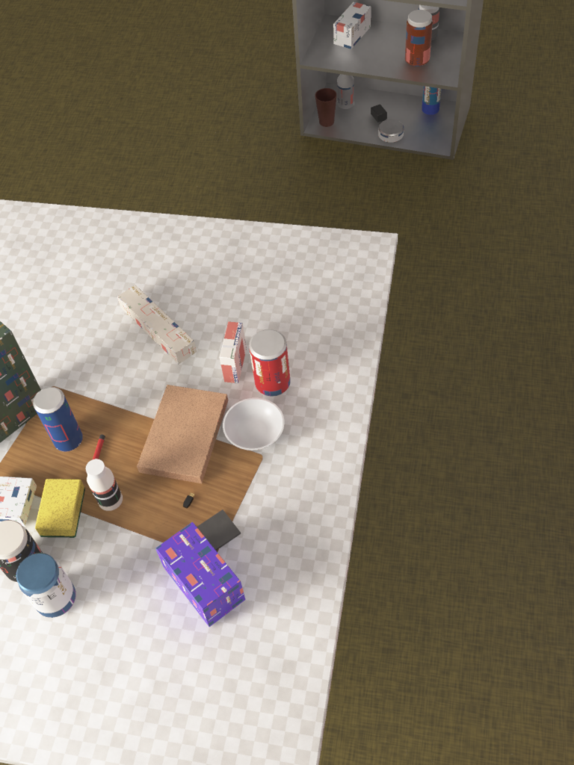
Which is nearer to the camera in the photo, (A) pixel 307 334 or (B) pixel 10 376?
(B) pixel 10 376

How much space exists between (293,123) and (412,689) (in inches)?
76.63

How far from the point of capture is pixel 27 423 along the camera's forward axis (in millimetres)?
1653

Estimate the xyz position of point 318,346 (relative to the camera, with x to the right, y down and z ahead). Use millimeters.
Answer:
(59, -69, 1716)

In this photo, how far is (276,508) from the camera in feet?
5.00

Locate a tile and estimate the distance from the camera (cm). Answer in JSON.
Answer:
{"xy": [219, 530], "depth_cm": 150.1}

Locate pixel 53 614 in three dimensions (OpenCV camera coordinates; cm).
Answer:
(-36.8, 36.5, 142.2)

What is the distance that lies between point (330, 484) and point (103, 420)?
0.43 m

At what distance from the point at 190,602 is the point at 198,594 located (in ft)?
0.24

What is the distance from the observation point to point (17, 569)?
1.37m

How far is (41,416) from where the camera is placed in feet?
4.99

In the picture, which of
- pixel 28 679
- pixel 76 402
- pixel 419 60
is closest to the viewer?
pixel 28 679

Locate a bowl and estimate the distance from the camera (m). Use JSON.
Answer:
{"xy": [253, 423], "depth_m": 1.618}

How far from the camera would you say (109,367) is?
67.60 inches

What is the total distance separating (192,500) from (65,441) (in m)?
0.25

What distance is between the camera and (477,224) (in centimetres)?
279.0

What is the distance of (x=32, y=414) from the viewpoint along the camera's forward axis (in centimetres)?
165.4

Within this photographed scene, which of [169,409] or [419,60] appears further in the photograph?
[419,60]

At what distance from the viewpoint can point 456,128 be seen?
285.9 cm
